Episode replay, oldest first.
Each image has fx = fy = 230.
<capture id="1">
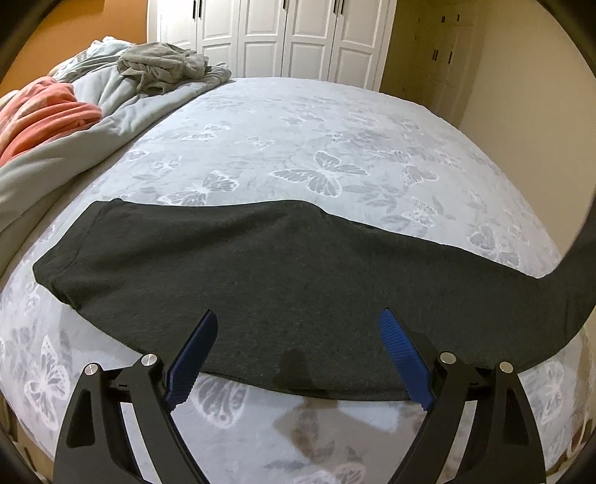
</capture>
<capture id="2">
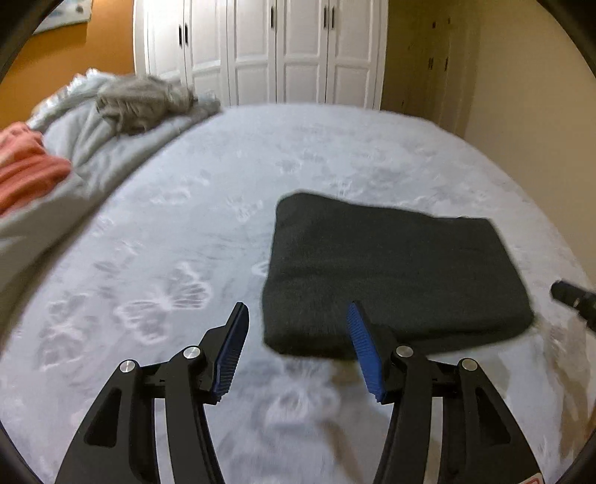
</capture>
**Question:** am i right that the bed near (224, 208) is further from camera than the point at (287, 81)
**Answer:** no

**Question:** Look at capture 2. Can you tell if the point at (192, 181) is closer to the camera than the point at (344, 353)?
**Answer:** no

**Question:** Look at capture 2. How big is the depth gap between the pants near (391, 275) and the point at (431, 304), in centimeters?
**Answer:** approx. 3.2 cm

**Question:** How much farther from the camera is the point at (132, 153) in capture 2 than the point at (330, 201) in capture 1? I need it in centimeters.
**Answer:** 18.1 cm

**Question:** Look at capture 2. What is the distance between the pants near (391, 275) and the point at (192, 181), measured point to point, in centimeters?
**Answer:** approx. 41.7 cm

